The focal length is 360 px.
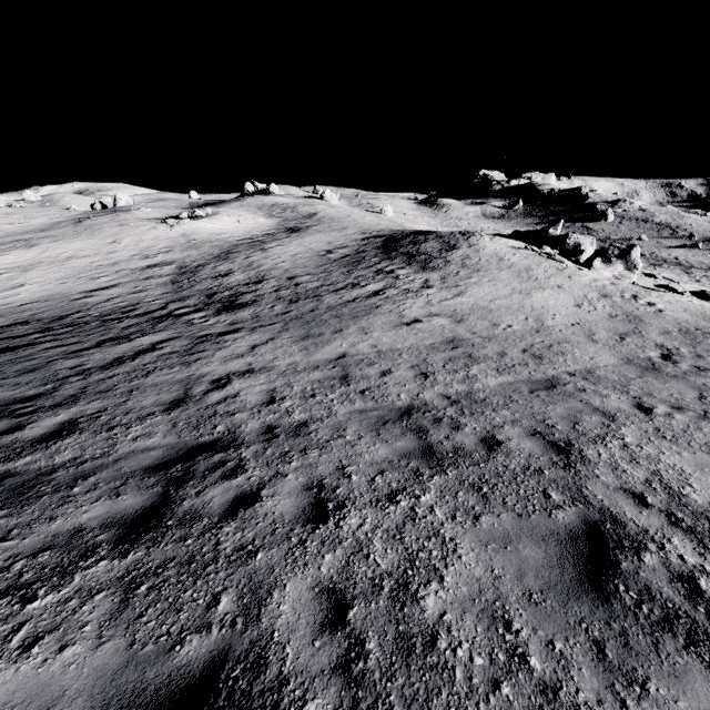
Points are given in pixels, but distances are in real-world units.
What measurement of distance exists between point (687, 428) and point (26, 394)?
14.7m

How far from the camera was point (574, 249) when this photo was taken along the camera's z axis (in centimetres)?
2820

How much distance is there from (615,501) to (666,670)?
85.9 inches

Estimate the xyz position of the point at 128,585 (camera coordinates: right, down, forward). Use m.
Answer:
(-2.21, 2.24, 3.46)

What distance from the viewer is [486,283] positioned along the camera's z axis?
20078 mm

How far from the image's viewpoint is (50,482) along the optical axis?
531cm

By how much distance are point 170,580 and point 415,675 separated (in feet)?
7.97

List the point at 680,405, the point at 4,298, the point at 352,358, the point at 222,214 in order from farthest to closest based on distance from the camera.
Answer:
1. the point at 222,214
2. the point at 4,298
3. the point at 352,358
4. the point at 680,405

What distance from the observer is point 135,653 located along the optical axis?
111 inches

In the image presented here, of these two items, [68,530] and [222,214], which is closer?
[68,530]

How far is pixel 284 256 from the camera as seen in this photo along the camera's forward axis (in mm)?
29219

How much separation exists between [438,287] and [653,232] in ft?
259

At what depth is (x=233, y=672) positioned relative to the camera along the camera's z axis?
2.65 metres

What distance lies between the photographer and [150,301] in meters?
19.4

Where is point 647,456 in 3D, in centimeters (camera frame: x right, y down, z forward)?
(468, 162, 568)

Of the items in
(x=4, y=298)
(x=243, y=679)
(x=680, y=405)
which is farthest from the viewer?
(x=4, y=298)

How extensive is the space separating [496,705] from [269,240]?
38082 millimetres

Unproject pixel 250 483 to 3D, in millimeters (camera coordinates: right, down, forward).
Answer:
(-1519, 1857, 5145)

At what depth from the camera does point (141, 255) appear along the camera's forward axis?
30234 millimetres

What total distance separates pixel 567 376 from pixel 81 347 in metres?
15.8

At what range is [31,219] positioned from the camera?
39000 mm

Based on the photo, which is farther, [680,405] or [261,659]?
[680,405]

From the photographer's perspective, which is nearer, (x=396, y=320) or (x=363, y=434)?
(x=363, y=434)
